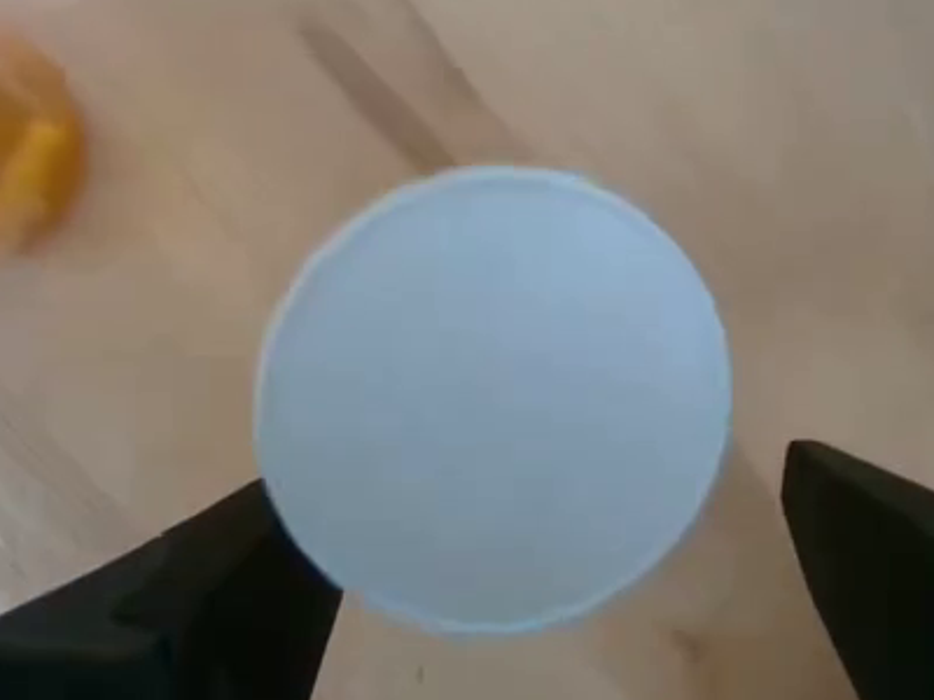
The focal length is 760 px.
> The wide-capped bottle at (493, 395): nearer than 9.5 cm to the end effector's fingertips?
yes
